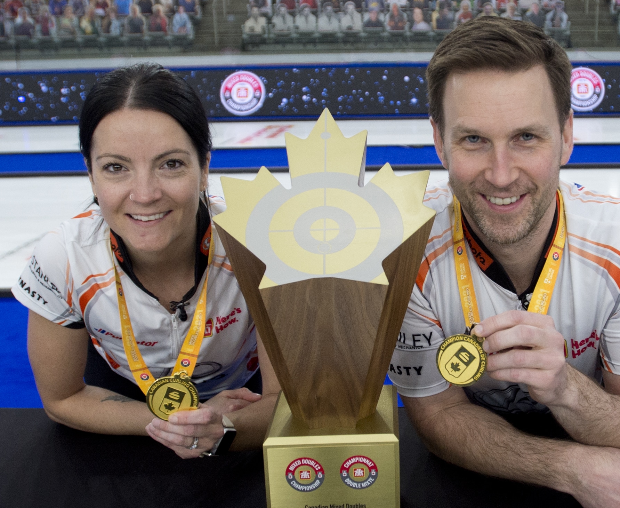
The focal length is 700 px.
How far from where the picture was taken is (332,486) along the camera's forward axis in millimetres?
1134

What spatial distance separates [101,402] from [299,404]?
70cm

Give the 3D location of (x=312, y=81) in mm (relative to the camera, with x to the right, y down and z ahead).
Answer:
(42, -2690, 11039)

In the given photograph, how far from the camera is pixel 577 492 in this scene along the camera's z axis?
4.07 ft

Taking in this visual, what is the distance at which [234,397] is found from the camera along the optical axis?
1650 mm

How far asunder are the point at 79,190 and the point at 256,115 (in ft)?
16.4

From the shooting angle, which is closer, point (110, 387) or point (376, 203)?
point (376, 203)

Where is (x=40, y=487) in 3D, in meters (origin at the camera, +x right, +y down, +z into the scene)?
(-0.53, 0.45, 1.39)

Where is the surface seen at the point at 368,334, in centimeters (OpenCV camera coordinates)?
(9, 13, 110)

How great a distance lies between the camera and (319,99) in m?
11.1

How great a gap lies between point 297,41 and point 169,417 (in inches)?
445

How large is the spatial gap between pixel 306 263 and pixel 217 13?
479 inches

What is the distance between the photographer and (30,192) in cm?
658

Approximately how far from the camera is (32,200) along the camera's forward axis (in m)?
6.28

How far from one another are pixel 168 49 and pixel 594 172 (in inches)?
312

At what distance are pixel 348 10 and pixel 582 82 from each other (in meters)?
4.03

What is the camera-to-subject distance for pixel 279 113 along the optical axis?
36.7 feet

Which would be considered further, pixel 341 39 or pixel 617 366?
pixel 341 39

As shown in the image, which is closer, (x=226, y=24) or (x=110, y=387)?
(x=110, y=387)

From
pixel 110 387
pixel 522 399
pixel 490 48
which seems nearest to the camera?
pixel 490 48

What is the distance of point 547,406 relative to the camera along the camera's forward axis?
4.68 ft

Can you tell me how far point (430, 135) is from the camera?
9281 millimetres

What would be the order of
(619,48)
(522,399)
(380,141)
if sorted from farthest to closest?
(619,48)
(380,141)
(522,399)
